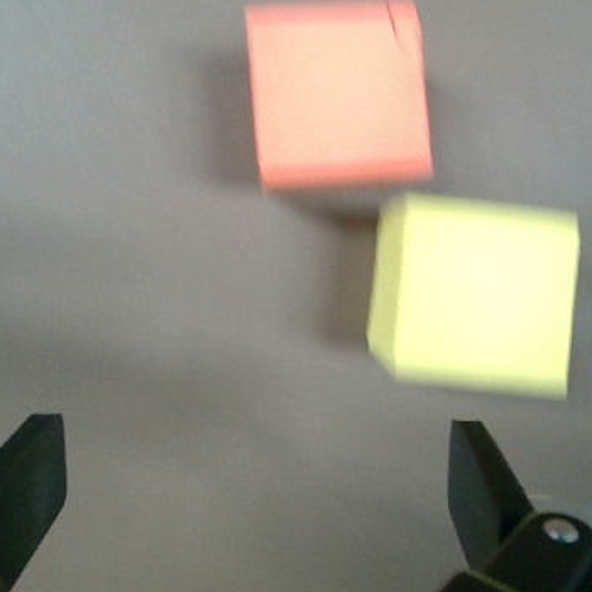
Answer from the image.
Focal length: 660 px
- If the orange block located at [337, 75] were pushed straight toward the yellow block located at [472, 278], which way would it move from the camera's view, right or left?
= right
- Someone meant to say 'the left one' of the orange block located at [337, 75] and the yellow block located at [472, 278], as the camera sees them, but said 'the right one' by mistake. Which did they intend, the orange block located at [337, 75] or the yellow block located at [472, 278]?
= the orange block
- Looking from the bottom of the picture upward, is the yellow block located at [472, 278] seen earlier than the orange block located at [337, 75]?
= yes
